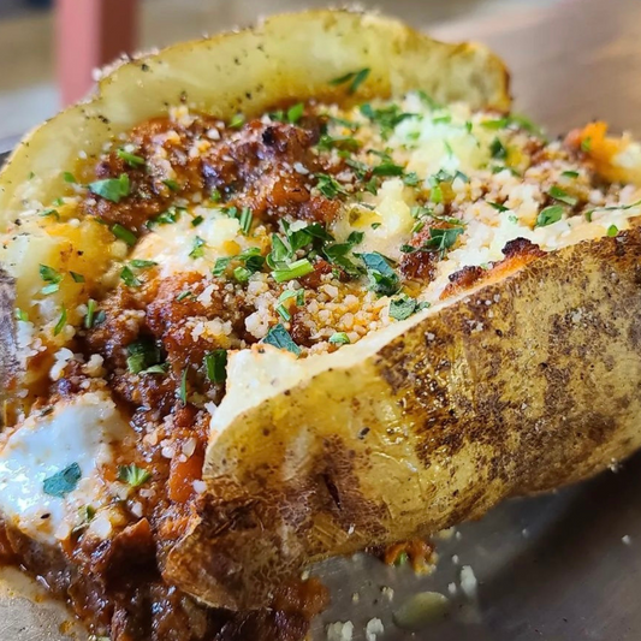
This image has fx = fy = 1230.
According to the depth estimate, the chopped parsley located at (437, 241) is 8 inches from the camera.
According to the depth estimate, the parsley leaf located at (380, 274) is 8 inches from the camera.
